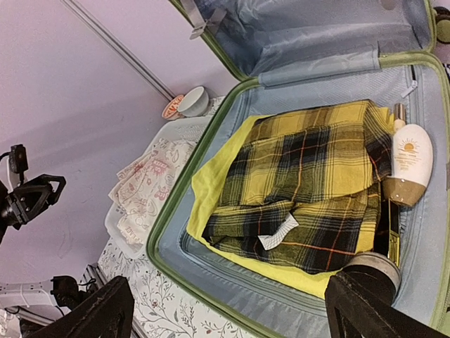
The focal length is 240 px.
Question: Would packing the white tag @ (269,242) away shrink the tally of items left of the gripper in the camera's view?
Answer: no

Question: Suppose the picture were reflected as in a mirror. Where would the white tag @ (269,242) sit relative to the gripper, left or right?
Answer: left

